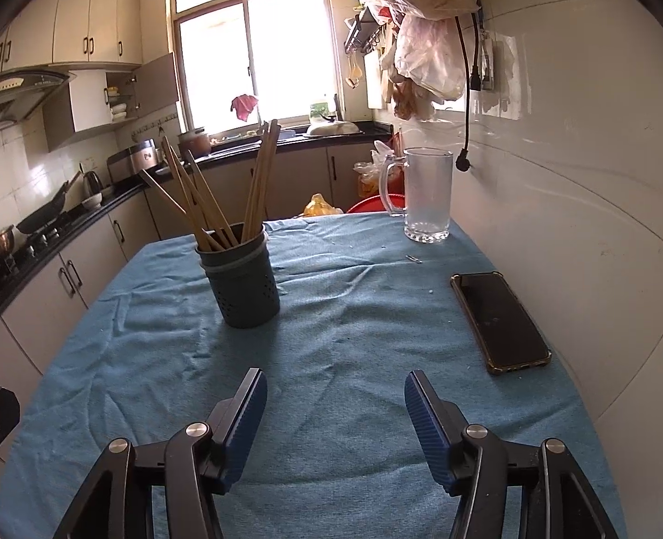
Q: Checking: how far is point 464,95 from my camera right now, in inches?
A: Approximately 21 in
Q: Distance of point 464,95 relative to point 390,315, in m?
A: Approximately 0.59 m
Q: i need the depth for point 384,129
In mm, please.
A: Approximately 1431 mm
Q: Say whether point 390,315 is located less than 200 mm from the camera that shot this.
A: Nope
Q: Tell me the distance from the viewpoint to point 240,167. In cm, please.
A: Approximately 140 cm
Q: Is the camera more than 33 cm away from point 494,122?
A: Yep
